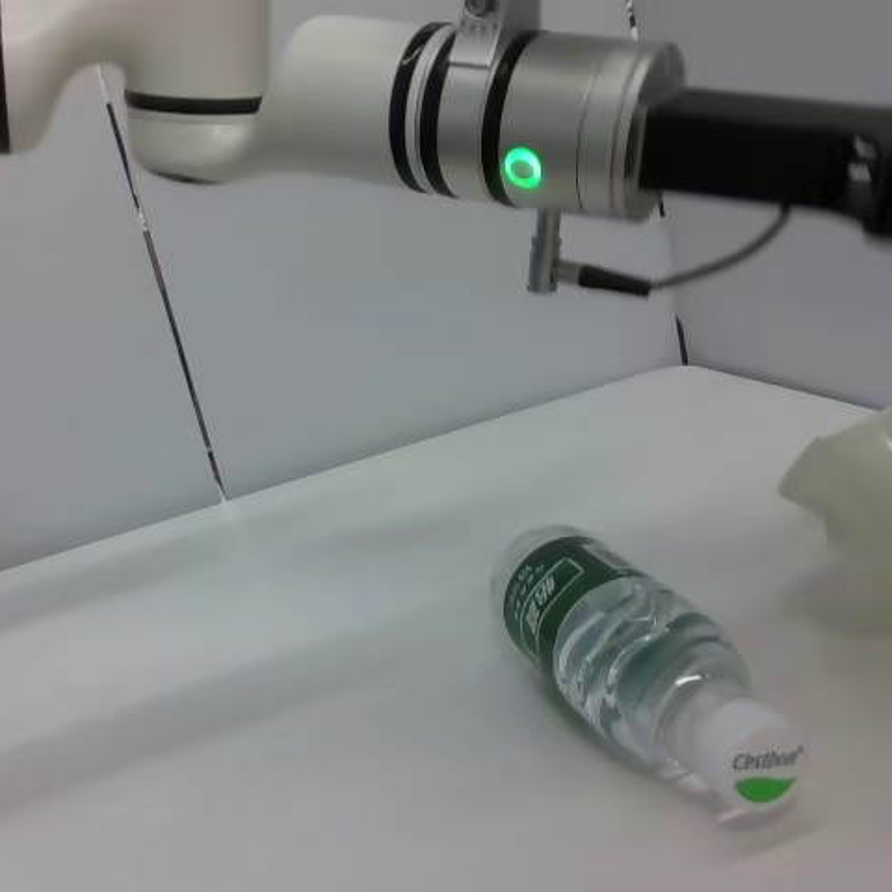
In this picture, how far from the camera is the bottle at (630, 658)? It's about 396 millimeters away.
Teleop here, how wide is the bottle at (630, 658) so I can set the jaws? I'd say 61 millimeters.
